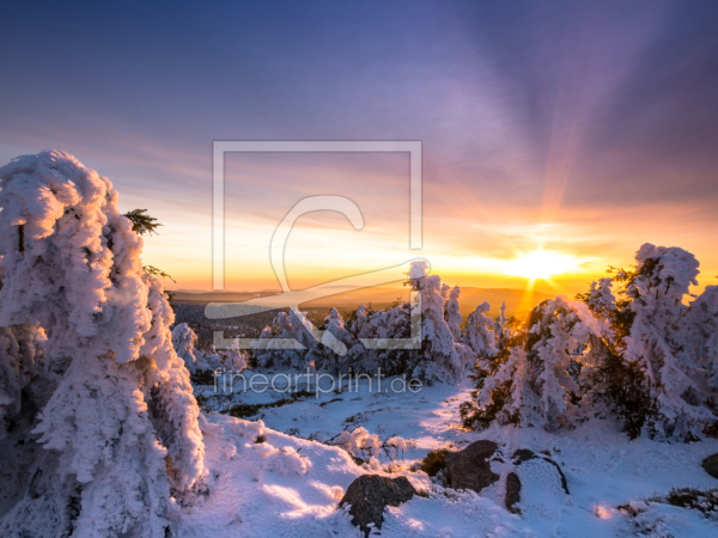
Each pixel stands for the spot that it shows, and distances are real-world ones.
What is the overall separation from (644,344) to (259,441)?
14.1 meters

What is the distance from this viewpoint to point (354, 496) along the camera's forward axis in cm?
703

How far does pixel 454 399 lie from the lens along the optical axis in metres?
25.4

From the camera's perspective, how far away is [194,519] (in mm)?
5977

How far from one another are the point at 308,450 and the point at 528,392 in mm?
9823

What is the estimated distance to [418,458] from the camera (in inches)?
502

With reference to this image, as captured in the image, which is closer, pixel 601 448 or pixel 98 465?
pixel 98 465

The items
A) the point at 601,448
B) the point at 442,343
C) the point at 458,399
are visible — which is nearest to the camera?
the point at 601,448

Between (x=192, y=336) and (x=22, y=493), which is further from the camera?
(x=192, y=336)

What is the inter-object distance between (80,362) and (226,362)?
120 feet

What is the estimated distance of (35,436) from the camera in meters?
6.19

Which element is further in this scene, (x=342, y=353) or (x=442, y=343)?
(x=342, y=353)

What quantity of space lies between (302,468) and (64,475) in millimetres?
4623

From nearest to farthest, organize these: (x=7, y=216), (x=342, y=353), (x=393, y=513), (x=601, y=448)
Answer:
1. (x=7, y=216)
2. (x=393, y=513)
3. (x=601, y=448)
4. (x=342, y=353)

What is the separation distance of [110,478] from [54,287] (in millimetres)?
3144

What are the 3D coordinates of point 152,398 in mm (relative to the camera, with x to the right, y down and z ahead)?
(-3949, 2477, 6514)

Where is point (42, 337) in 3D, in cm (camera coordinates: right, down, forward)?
(-656, 143, 681)

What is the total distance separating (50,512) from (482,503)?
8328 millimetres

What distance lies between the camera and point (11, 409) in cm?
590

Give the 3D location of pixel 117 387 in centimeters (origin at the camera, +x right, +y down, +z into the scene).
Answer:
(-411, 203, 575)

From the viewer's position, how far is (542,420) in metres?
14.9

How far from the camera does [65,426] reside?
17.3ft

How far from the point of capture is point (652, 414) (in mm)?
13425
